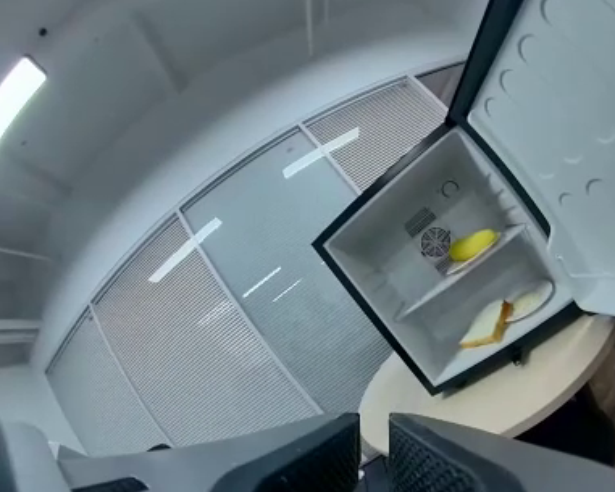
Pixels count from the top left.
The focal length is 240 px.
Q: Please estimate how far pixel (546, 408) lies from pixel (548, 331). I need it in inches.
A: Approx. 8.0 inches
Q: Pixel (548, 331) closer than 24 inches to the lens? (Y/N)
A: Y
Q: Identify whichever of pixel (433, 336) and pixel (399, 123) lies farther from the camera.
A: Pixel (399, 123)
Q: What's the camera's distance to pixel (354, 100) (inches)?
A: Approx. 73.6 inches
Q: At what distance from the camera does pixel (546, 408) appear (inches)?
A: Approx. 7.5 inches
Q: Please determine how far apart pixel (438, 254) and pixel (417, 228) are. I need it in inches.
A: Approx. 3.6 inches
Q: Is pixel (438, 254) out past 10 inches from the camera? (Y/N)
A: Y
